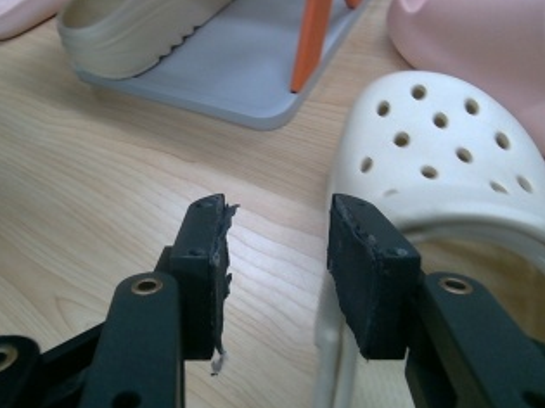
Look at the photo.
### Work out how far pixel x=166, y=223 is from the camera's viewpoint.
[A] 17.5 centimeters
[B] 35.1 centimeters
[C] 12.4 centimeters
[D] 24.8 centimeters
D

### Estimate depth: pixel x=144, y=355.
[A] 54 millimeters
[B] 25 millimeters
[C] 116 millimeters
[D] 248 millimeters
A

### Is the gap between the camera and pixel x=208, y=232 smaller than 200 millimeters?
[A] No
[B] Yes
B

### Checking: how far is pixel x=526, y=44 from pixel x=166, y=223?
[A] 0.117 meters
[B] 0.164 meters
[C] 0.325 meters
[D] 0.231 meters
D

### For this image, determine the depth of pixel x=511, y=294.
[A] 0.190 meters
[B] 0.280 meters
A

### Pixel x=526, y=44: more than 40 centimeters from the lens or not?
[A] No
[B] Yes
A

